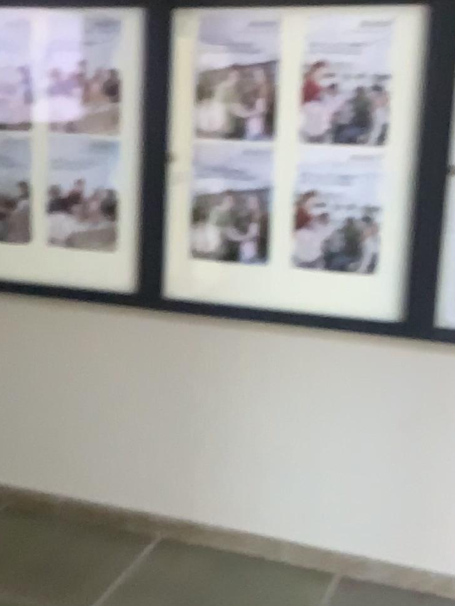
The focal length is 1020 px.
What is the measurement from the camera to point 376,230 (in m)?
3.45

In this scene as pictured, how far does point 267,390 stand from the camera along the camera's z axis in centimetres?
367

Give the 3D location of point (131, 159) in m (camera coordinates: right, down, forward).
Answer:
(-0.35, -0.52, 3.66)

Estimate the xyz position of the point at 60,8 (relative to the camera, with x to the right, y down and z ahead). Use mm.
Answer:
(-606, -1071, 3634)

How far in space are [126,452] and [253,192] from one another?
112 centimetres

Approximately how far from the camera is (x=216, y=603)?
336 centimetres

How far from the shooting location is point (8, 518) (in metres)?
3.89

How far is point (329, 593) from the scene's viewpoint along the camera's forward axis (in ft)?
11.4

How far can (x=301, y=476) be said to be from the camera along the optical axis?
3.69 meters

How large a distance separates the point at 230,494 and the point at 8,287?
1161 mm

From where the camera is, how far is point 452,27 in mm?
3246

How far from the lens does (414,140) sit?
3.35 m

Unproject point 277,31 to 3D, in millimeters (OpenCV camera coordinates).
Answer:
(168, -912, 3413)

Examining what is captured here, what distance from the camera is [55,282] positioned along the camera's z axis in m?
3.84

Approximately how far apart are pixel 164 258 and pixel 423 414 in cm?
106
